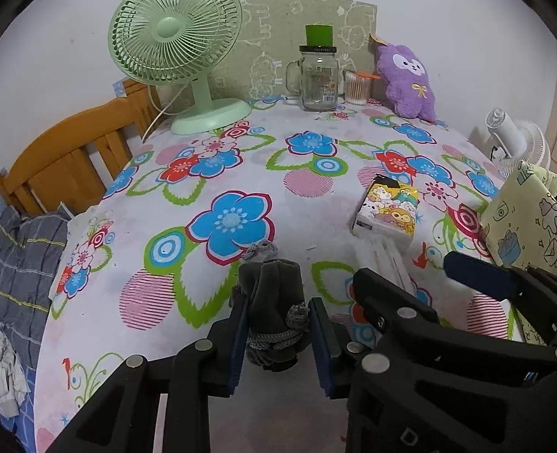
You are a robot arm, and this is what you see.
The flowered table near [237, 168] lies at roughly 11.0 inches from the camera.
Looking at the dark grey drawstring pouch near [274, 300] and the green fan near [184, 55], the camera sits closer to the dark grey drawstring pouch.
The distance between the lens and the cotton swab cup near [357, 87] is 17.1 inches.
